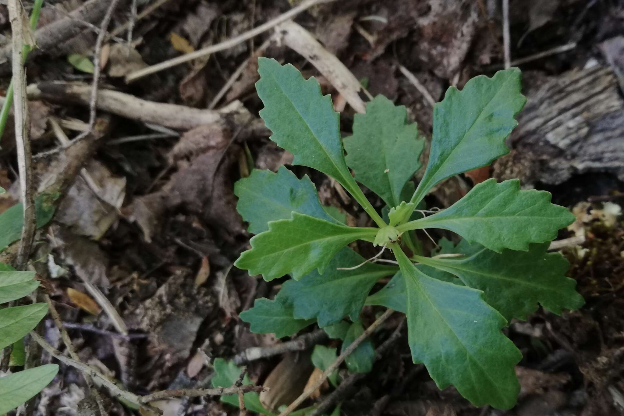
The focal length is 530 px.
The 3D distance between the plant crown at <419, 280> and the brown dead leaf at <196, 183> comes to 11 centimeters.
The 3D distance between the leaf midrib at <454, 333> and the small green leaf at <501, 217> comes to 4 centimeters.
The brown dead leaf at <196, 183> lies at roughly 23 centimeters from the camera.
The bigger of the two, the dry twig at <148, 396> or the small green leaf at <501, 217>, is the dry twig.
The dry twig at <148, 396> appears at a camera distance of 17 centimeters.
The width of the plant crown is 12 centimeters.
